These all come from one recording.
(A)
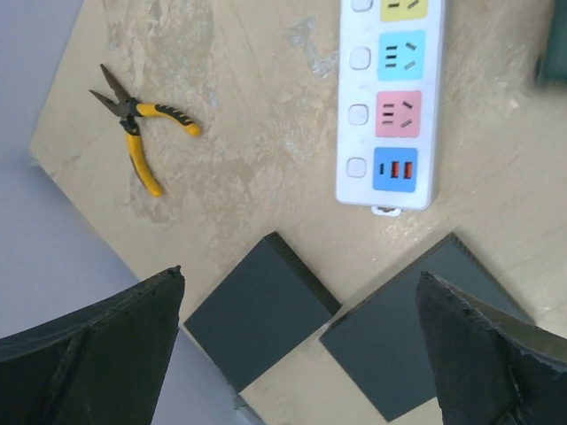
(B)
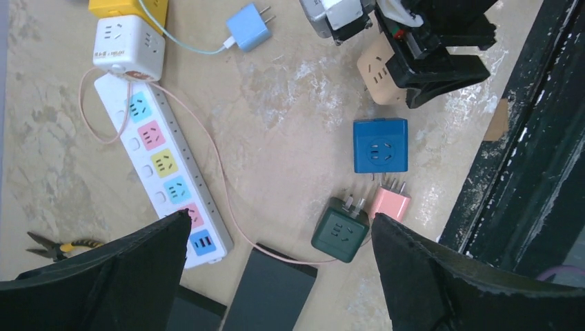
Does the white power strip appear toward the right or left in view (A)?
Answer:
right
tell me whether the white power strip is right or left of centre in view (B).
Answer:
left
